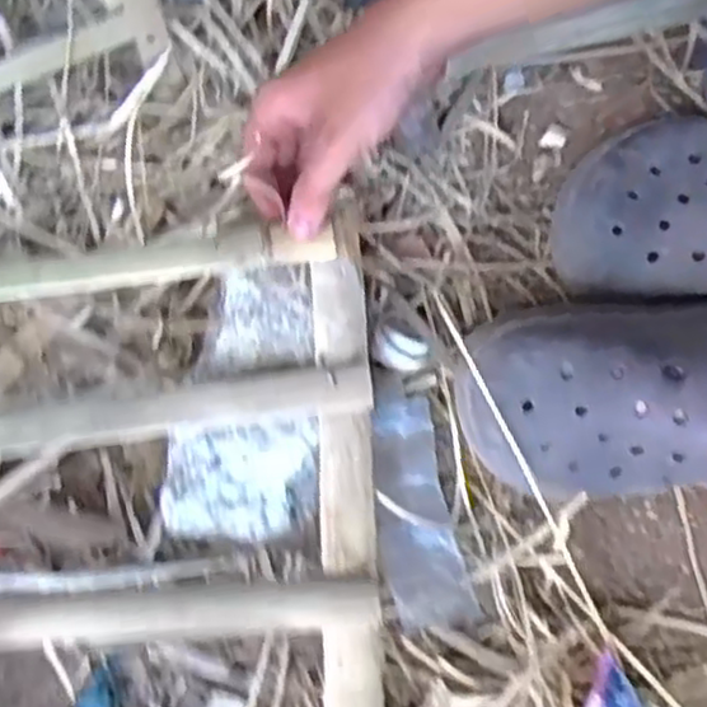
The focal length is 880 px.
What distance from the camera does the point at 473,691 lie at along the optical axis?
0.497 metres

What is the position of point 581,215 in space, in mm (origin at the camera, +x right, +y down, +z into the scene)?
(136, -83, 542)

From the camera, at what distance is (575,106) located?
0.592m

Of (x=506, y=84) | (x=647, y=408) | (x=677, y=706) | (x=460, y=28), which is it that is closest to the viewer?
(x=460, y=28)

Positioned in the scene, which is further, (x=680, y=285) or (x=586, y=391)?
(x=680, y=285)

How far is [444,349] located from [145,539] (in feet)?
0.677

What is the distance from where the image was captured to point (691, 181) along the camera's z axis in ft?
1.758

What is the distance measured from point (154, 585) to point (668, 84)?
18.00 inches

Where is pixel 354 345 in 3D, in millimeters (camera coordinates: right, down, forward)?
(0, -5, 473)

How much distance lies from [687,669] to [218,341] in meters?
0.321

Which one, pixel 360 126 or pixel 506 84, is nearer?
pixel 360 126

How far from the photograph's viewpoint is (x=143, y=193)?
520 mm

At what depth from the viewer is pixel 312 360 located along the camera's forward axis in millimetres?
475

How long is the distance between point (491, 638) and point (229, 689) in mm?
153

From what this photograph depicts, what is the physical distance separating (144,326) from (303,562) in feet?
0.538

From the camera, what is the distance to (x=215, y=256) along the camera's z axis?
0.454m

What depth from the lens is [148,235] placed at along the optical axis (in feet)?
1.686

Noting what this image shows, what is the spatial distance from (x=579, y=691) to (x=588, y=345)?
7.69 inches

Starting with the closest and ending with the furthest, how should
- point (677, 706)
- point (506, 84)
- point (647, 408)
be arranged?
point (647, 408), point (677, 706), point (506, 84)

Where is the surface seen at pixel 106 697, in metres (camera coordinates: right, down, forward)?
(-0.134, 0.186, 0.476)

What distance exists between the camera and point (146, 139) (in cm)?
52.5

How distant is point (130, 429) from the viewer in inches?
17.60

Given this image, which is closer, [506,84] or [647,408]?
[647,408]
